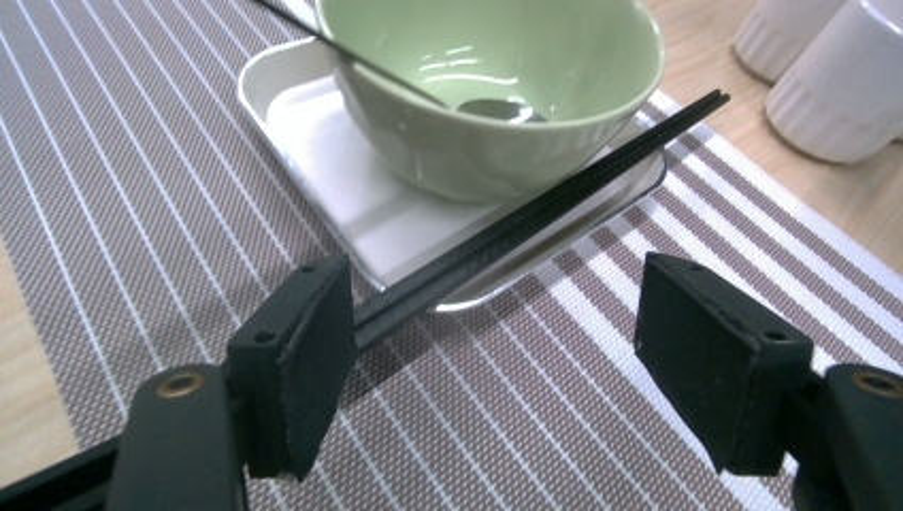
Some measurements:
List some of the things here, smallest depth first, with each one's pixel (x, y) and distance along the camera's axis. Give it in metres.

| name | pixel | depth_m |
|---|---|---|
| black chopstick | [378, 318] | 0.139 |
| striped placemat | [143, 216] | 0.173 |
| white rectangular tray | [388, 226] | 0.186 |
| green ceramic bowl | [586, 67] | 0.200 |
| white cup | [842, 99] | 0.225 |
| white cup | [776, 33] | 0.269 |

